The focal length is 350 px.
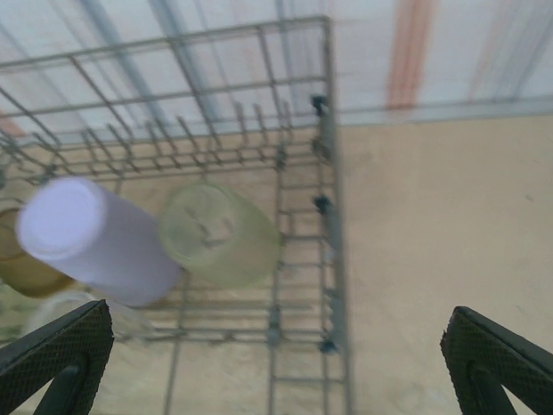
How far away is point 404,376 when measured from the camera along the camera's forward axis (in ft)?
0.993

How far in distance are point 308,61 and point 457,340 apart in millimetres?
394

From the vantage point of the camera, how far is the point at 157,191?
0.452 meters

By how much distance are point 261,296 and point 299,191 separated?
0.130m

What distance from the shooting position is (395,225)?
37.2cm

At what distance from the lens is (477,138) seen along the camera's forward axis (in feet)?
1.337

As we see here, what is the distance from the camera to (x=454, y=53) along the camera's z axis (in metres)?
0.398

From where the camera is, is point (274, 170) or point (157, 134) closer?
point (274, 170)

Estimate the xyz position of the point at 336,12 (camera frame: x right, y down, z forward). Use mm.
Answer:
(63, -207, 369)

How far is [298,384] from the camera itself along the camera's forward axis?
315mm

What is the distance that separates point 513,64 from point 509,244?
0.217 meters

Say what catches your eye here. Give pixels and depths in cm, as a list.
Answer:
- yellow-green cup (219, 235): 22.8 cm
- lavender cup (94, 242): 22.7 cm

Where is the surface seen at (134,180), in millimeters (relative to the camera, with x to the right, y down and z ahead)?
(-191, -37, 468)

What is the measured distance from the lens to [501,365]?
73 millimetres

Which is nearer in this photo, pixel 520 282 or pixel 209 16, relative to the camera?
pixel 520 282

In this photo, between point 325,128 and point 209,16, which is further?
point 209,16

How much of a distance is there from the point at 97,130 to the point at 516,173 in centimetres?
56.7

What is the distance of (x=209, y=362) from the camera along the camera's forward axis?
337 millimetres
